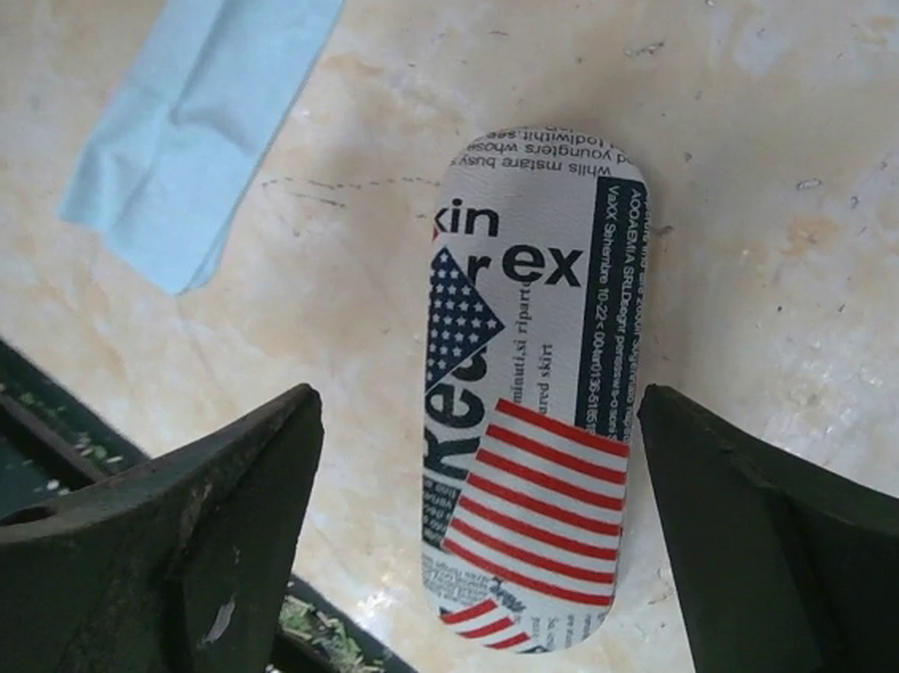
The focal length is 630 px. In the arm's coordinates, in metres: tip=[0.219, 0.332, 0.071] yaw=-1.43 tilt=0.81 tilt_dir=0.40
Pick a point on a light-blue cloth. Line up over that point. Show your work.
Light-blue cloth: at (177, 147)
Spot straight below the gripper: (507, 379)
Offset right in the image ≈ -0.135 m
Offset up in the image ≈ 0.073 m
Image right, in the arm's axes = (cos(yaw), sin(yaw)) = (cos(-1.43), sin(-1.43)) = (0.140, -0.990)
Image up, in the arm's axes = (-sin(yaw), cos(yaw)) = (0.990, 0.140)
Move = offset right × image right + offset up × image up = -0.135 × (0.140, -0.990) + 0.073 × (0.990, 0.140) = (0.053, 0.144) m
Target = tip + move = (0.219, 0.332) + (0.053, 0.144) = (0.272, 0.476) m
Distance to move = √(0.053² + 0.144²) = 0.153 m
Already lined up (within 0.02 m)? 0.153 ≥ 0.02, so no
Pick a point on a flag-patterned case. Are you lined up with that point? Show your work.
Flag-patterned case: at (541, 220)
Spot straight below the gripper: (507, 379)
Offset right in the image ≈ 0.008 m
Offset up in the image ≈ 0.042 m
Image right, in the arm's axes = (cos(yaw), sin(yaw)) = (cos(-1.43), sin(-1.43)) = (0.140, -0.990)
Image up, in the arm's axes = (-sin(yaw), cos(yaw)) = (0.990, 0.140)
Move = offset right × image right + offset up × image up = 0.008 × (0.140, -0.990) + 0.042 × (0.990, 0.140) = (0.043, -0.002) m
Target = tip + move = (0.219, 0.332) + (0.043, -0.002) = (0.262, 0.330) m
Distance to move = √(0.043² + (-0.002)²) = 0.043 m
Lined up (within 0.02 m)? 0.043 ≥ 0.02, so no
